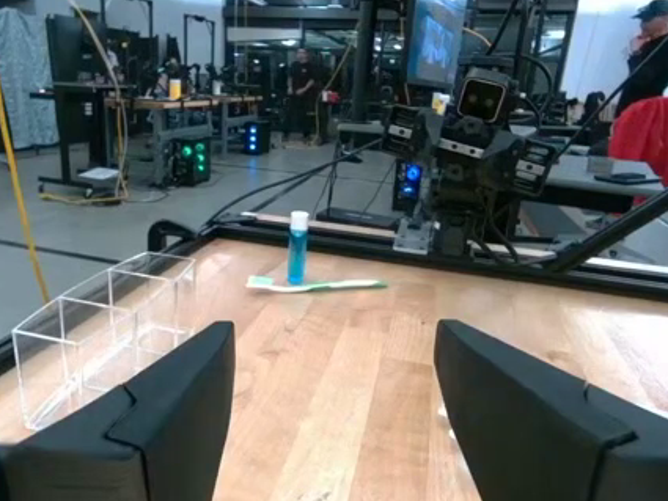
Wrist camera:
**What's the camera's distance to the spot at [253, 79]?
A) 5.37 m B) 8.74 m C) 2.03 m D) 3.30 m**
A

**What's the camera's distance to the spot at [173, 319]?
A) 1.31 m B) 0.83 m C) 0.52 m**
C

**Work out how far the spot at [571, 40] is from the camera's viewpoint.
A) 4.78 m B) 0.66 m C) 1.28 m D) 2.47 m**
A

**Could you estimate how far the spot at [128, 197] is from the camera?
A) 7.24 m B) 4.22 m**
B

